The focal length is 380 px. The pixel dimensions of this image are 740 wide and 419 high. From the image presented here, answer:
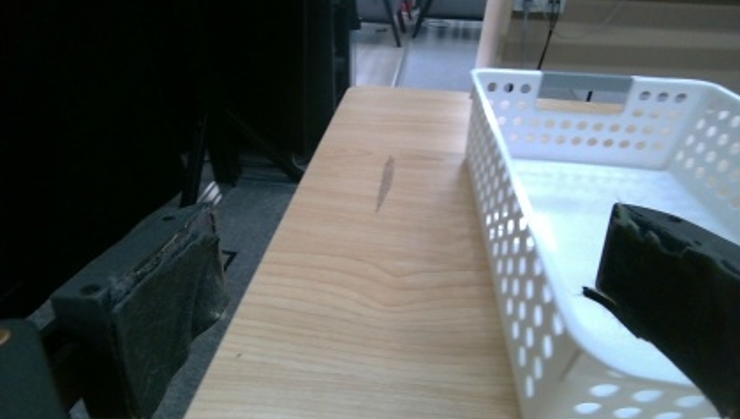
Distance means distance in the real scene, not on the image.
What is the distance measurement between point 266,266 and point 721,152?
0.36 metres

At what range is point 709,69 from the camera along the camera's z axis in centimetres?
140.8

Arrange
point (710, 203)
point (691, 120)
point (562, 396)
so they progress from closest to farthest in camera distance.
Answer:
point (562, 396), point (710, 203), point (691, 120)

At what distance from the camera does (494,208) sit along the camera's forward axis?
245mm

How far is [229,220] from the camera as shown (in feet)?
4.25

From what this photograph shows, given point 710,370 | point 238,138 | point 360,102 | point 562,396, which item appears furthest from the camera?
point 238,138

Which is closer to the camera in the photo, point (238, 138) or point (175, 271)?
point (175, 271)

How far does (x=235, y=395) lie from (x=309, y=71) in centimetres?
129.3

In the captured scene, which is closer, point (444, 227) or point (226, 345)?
point (226, 345)

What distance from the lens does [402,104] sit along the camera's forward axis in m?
0.48

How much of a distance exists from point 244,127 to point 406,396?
4.315 ft

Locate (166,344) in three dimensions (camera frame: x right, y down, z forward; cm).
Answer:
(-3.7, 2.4, 6.9)

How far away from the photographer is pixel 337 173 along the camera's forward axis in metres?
0.35

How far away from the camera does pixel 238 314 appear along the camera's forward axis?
0.22m

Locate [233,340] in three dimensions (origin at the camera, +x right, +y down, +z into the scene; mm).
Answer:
(-74, 71, 205)

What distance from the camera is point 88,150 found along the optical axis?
0.87 meters

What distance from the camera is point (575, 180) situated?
347mm

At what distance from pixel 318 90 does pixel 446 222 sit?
120.9cm

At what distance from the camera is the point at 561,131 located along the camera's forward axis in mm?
358

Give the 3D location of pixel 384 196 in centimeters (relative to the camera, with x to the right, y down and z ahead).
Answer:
(1.3, -1.1, 31.9)

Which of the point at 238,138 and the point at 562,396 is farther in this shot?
the point at 238,138

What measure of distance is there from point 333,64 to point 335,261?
1.29 m

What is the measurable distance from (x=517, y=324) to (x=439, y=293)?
58 millimetres
